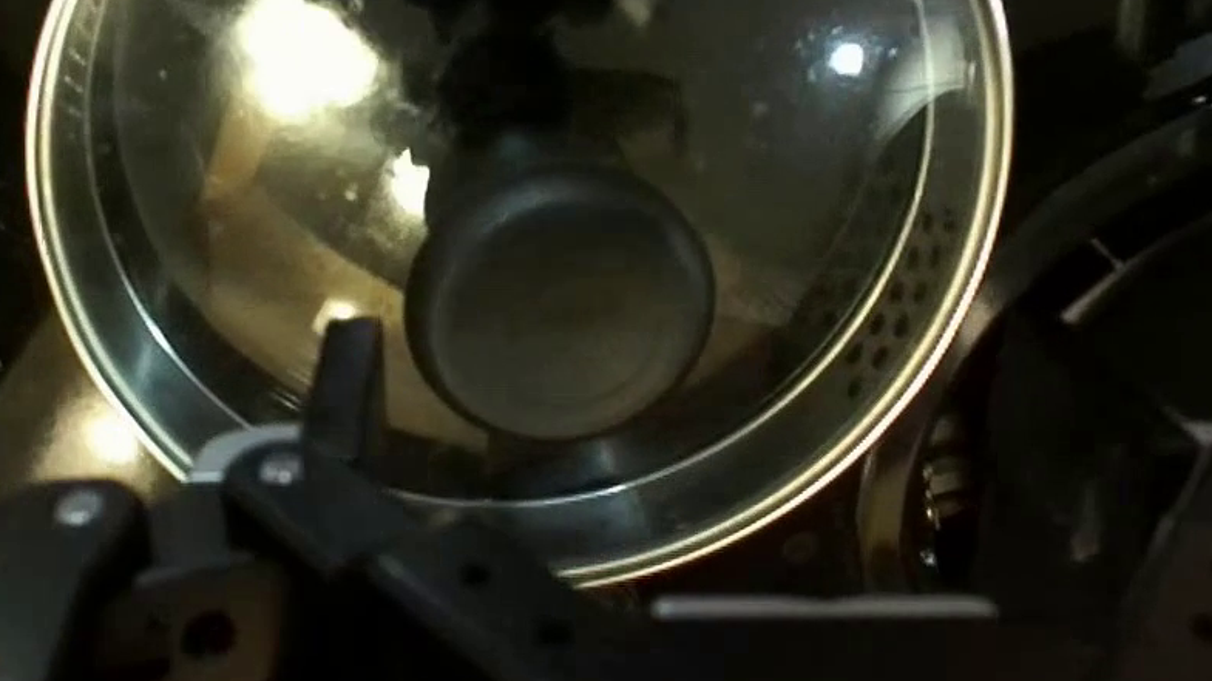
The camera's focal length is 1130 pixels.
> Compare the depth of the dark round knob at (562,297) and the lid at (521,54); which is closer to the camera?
The dark round knob
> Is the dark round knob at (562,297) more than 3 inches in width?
Nope
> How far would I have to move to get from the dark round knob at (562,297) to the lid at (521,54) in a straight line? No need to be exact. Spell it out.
Four inches
